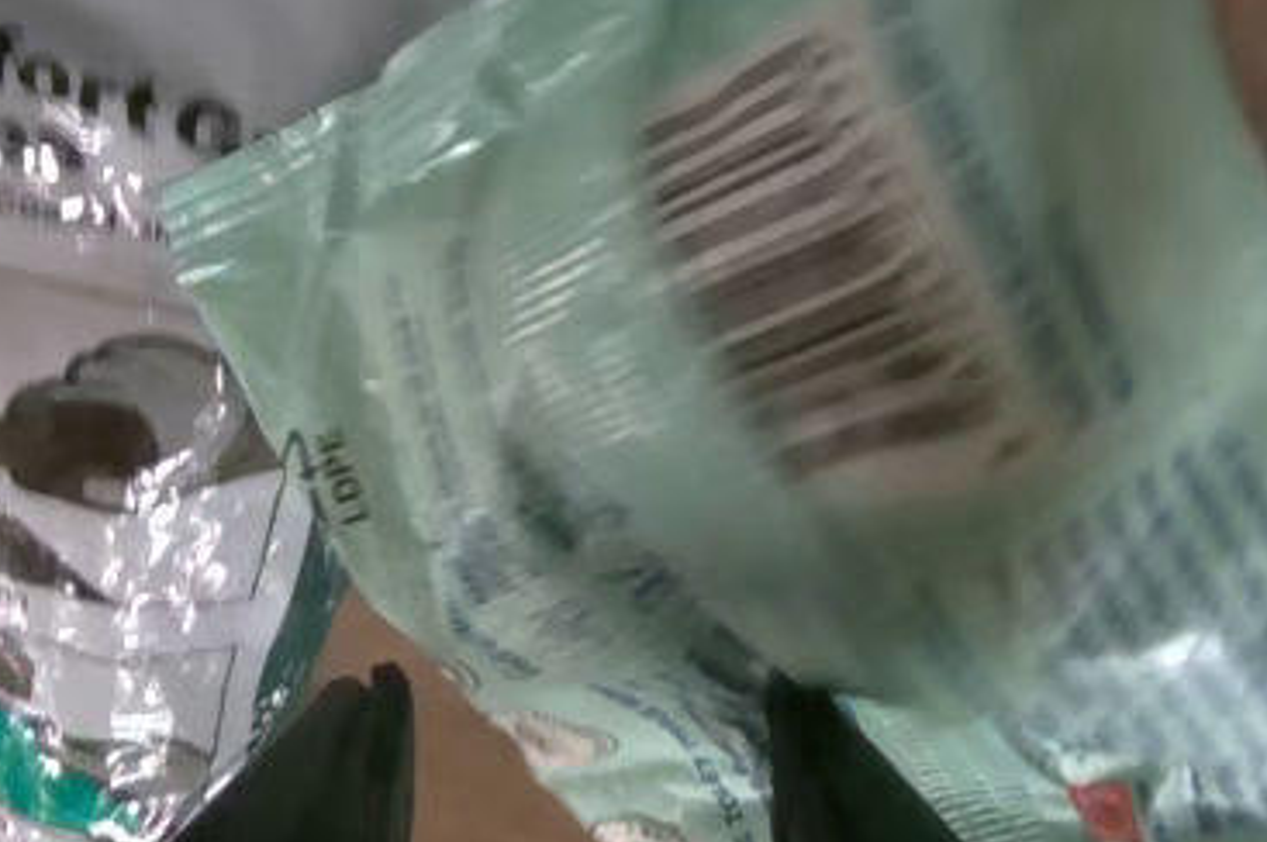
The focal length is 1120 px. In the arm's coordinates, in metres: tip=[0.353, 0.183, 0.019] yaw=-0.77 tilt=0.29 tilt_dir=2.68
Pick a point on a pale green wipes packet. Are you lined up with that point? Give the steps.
Pale green wipes packet: at (761, 305)
Spot straight below the gripper: (570, 739)
Offset right in the image ~ 0.012 m
Offset up in the image ~ 0.041 m
Image right, in the arm's axes = (cos(yaw), sin(yaw)) = (cos(-0.77), sin(-0.77)) = (0.718, -0.696)
Image up, in the arm's axes = (-sin(yaw), cos(yaw)) = (0.696, 0.718)
Move = offset right * image right + offset up * image up = 0.012 * (0.718, -0.696) + 0.041 * (0.696, 0.718) = (0.037, 0.021) m
Goal = tip + move = (0.353, 0.183) + (0.037, 0.021) = (0.390, 0.204) m
Length of the move = sqrt(0.037**2 + 0.021**2) = 0.043 m
Lined up (within 0.02 m)? 0.043 >= 0.02, so no
